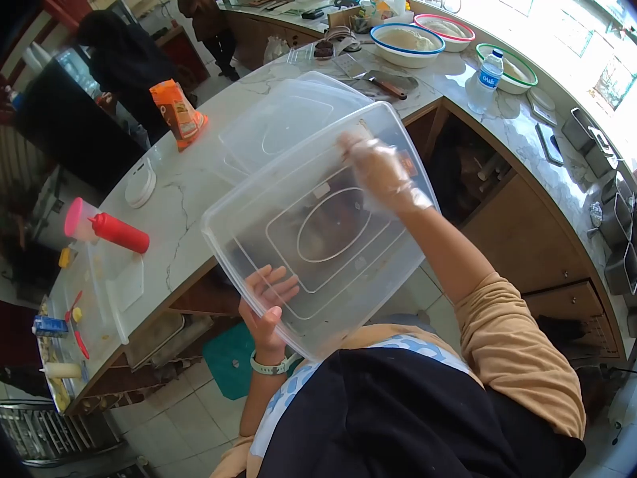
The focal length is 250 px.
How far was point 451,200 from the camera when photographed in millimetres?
939

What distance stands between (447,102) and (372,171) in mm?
544

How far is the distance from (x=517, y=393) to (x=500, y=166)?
97.2 centimetres

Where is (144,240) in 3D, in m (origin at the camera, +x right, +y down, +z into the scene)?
(-0.503, 0.002, 0.581)

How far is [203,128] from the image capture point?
0.695 metres

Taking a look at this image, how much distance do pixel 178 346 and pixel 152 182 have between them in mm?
650

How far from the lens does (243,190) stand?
267 millimetres

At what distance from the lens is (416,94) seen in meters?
0.613

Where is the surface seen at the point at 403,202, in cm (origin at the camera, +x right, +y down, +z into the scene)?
(12.1, -5.3, 33.5)

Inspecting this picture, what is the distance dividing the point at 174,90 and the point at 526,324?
2.937 feet

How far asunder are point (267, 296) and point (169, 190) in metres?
0.527

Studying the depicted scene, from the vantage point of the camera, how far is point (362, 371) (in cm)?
22.3

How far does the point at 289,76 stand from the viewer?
2.403 ft

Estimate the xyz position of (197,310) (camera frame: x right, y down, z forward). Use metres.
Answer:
(-0.405, 0.236, 0.723)

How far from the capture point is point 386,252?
1.538ft

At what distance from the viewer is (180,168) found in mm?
666

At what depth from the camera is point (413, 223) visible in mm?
334
